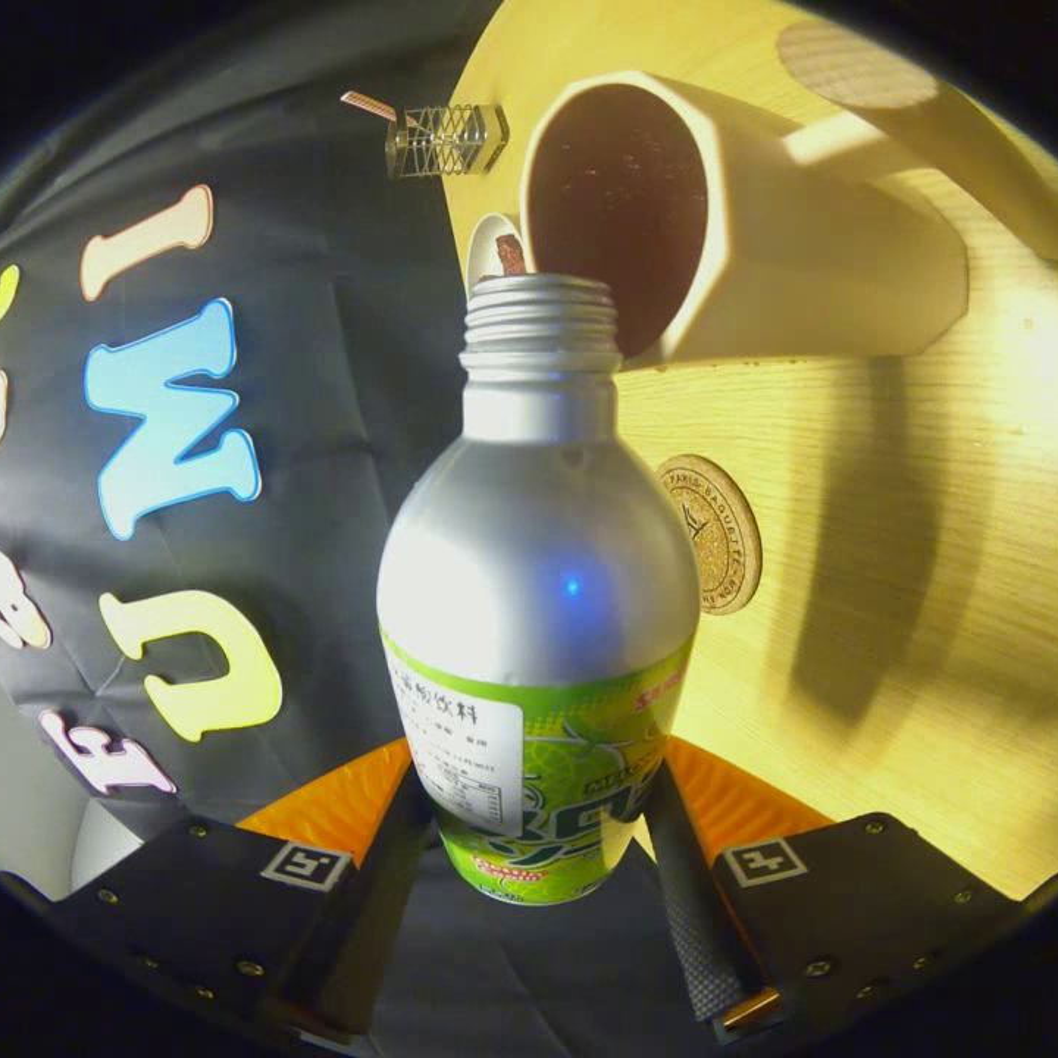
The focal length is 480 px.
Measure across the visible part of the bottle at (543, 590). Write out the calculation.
Real size: about 5.9 cm
Edges: (384, 550), (695, 628)
Size in pixels = sqrt((695 - 384)^2 + (628 - 550)^2) = 321 px
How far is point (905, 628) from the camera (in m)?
0.147
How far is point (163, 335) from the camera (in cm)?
49.7
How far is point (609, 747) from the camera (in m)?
0.085
